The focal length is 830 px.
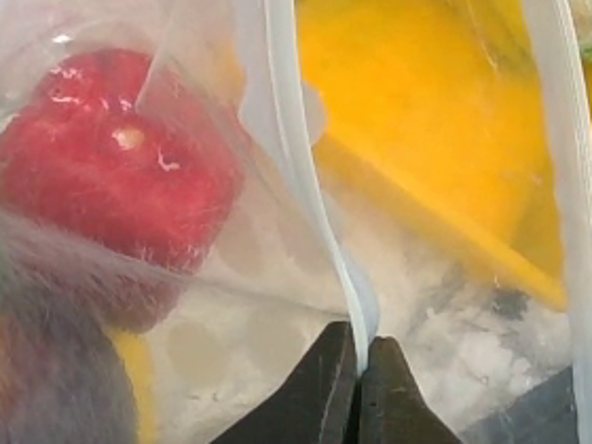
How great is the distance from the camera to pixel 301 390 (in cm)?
11.2

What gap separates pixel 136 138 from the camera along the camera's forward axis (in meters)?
0.284

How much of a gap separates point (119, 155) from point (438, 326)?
24.9 centimetres

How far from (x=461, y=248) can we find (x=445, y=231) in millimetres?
18

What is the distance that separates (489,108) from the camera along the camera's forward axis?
505mm

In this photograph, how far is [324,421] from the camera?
9.9 cm

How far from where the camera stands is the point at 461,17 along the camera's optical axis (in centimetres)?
49.8

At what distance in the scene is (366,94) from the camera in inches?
18.02

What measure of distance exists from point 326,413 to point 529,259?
38.9 cm

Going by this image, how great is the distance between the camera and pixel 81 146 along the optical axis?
11.14 inches

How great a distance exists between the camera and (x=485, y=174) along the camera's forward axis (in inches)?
19.62

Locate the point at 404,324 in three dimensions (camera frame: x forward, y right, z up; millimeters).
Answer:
(459, 61, -57)

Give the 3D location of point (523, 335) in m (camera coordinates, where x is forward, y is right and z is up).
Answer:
(0.508, 0.143, -0.071)

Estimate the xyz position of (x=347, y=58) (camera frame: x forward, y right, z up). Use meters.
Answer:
(0.453, 0.029, 0.089)

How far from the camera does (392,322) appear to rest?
45.4cm
